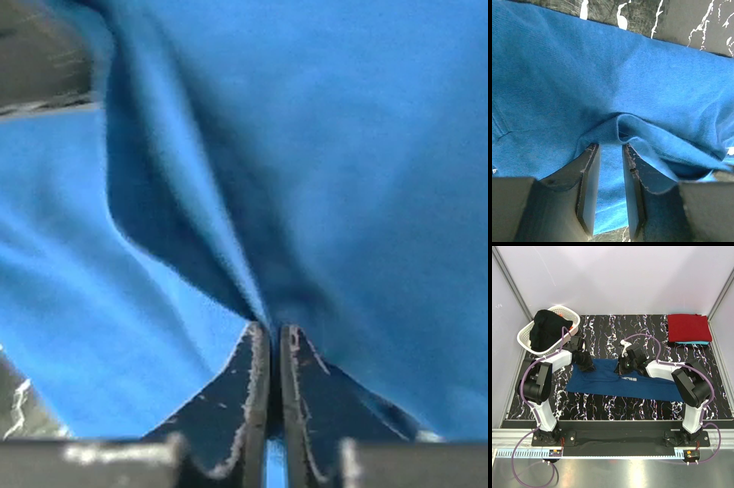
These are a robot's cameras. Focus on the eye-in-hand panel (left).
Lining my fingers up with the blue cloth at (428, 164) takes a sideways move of 3.8 centimetres right.
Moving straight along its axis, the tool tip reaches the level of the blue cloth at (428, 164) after 3.1 centimetres.
